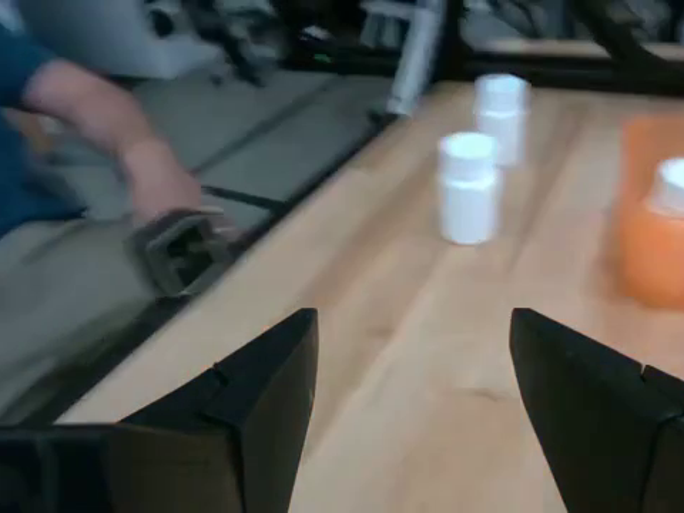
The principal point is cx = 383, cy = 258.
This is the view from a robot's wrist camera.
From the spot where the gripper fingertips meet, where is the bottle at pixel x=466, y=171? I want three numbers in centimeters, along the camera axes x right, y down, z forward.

[4.6, -7.1, 19.0]

